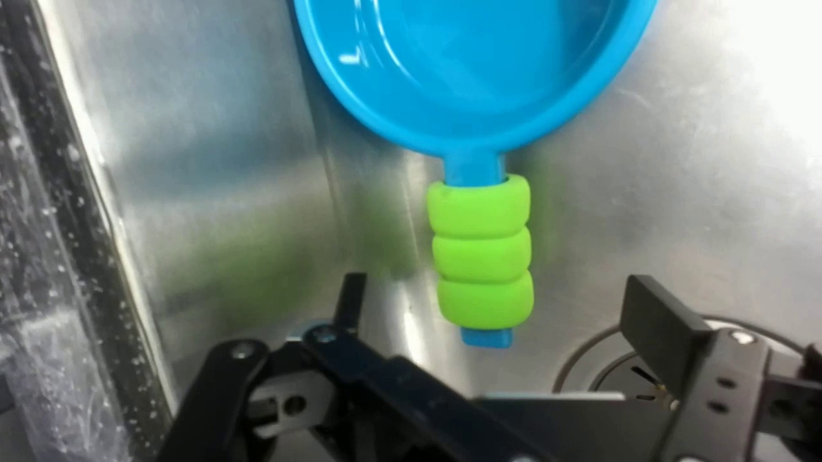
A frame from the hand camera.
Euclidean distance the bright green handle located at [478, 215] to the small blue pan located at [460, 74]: 69 millimeters
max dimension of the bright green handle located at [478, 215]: 51 millimeters
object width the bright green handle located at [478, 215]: 34 millimeters
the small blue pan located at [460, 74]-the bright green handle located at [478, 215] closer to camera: the bright green handle
